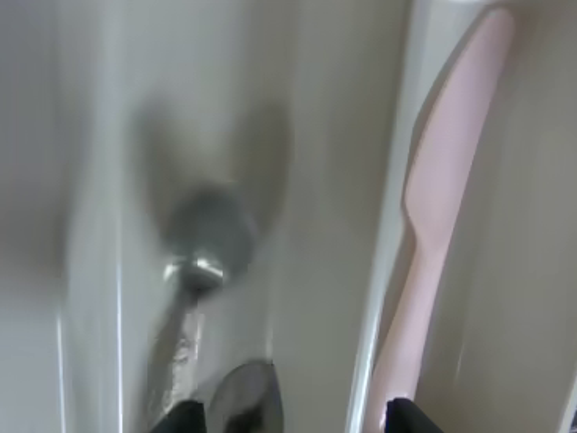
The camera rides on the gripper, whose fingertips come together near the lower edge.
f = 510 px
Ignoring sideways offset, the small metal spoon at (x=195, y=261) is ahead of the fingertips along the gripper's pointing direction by 7.5 cm.
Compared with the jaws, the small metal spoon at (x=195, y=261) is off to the left.
